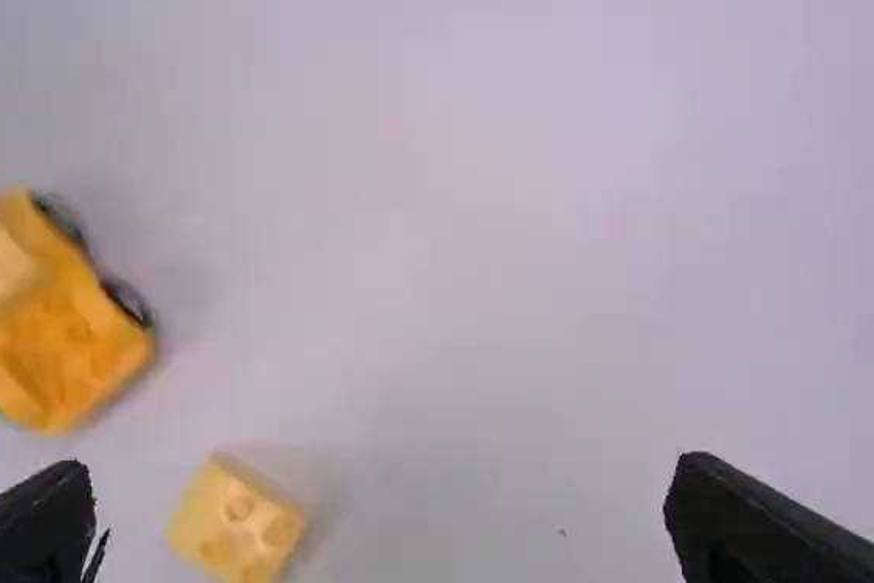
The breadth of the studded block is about 2 inches.
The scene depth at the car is 9 inches.
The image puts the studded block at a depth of 9 inches.
